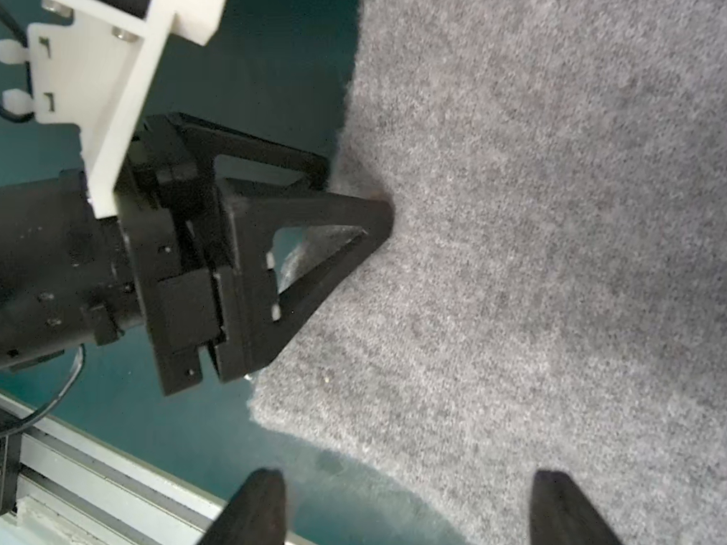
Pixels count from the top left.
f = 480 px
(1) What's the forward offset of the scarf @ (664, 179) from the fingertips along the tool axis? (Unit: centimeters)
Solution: 9.9 cm
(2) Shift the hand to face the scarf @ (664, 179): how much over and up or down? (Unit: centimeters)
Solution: 9.3 cm to the right, then 2.7 cm up
